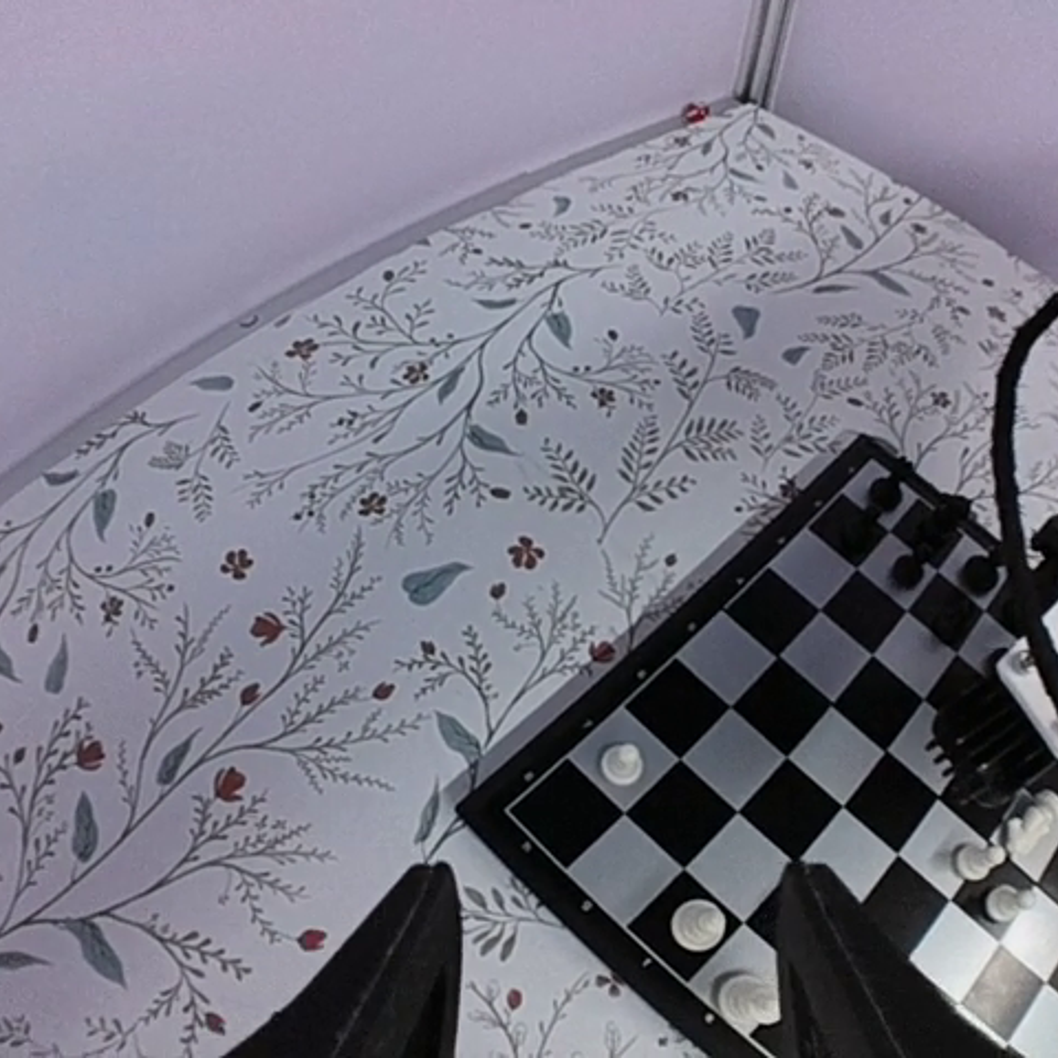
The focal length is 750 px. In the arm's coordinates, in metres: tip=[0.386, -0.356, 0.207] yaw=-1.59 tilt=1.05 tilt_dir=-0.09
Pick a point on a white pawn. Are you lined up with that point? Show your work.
White pawn: at (699, 924)
Where the gripper would land, going straight down: (563, 945)
Gap right in the picture ≈ 0.049 m
Gap up in the picture ≈ 0.007 m
Picture right, in the arm's axes = (cos(yaw), sin(yaw)) = (cos(-1.59), sin(-1.59)) = (-0.019, -1.000)
Picture up, in the arm's axes = (-sin(yaw), cos(yaw)) = (1.000, -0.019)
Move = gap right · picture right + gap up · picture up = 0.049 · (-0.019, -1.000) + 0.007 · (1.000, -0.019) = (0.006, -0.049) m
Target = tip + move = (0.386, -0.356) + (0.006, -0.049) = (0.392, -0.405) m
Length of the move = √(0.006² + (-0.049)²) = 0.049 m
Lined up (within 0.02 m)? 0.049 ≥ 0.02, so no
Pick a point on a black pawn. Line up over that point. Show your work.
Black pawn: at (979, 571)
Where the gripper would land, going straight down: (563, 945)
Gap right in the picture ≈ 0.199 m
Gap up in the picture ≈ 0.161 m
Picture right, in the arm's axes = (cos(yaw), sin(yaw)) = (cos(-1.59), sin(-1.59)) = (-0.019, -1.000)
Picture up, in the arm's axes = (-sin(yaw), cos(yaw)) = (1.000, -0.019)
Move = gap right · picture right + gap up · picture up = 0.199 · (-0.019, -1.000) + 0.161 · (1.000, -0.019) = (0.157, -0.202) m
Target = tip + move = (0.386, -0.356) + (0.157, -0.202) = (0.543, -0.558) m
Length of the move = √(0.157² + (-0.202)²) = 0.256 m
Lined up before the move (within 0.02 m)? 0.256 ≥ 0.02, so no
